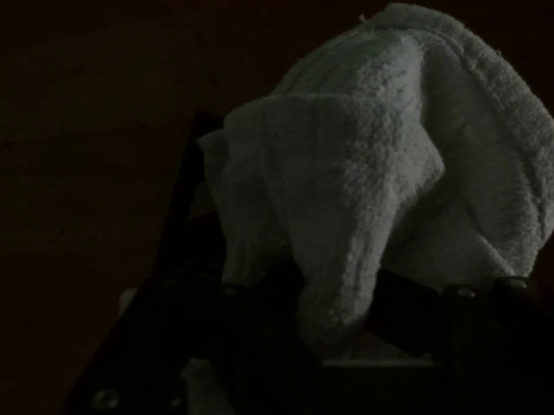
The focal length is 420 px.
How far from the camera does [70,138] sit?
0.33m

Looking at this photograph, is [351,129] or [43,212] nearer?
[351,129]

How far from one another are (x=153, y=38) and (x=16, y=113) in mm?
135

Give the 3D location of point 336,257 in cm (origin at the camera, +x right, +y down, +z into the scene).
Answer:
(1.7, 1.5, 12.8)

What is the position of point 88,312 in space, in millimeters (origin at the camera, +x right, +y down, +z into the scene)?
(-159, 88, 345)

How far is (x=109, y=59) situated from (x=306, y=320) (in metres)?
0.29

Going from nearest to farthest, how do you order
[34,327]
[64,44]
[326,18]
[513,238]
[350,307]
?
[350,307] → [513,238] → [326,18] → [64,44] → [34,327]

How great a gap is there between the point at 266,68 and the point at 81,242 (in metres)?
0.20

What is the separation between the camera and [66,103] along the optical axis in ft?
1.06

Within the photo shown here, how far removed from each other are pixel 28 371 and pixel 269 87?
1.066 ft

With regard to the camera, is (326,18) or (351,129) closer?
(351,129)

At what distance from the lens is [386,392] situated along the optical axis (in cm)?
8.9

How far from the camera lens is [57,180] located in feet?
1.10

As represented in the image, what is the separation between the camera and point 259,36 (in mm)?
294

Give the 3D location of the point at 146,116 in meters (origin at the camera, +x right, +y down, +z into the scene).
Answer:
(-0.099, -0.069, 0.314)

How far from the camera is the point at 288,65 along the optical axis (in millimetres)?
294

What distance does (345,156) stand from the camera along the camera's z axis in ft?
0.43

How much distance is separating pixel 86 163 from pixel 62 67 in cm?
7.7

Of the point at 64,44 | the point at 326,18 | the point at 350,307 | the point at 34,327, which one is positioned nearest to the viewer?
the point at 350,307

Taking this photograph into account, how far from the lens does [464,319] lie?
113mm

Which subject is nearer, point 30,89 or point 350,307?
point 350,307

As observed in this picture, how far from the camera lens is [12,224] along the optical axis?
13.69 inches

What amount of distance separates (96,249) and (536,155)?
0.30m
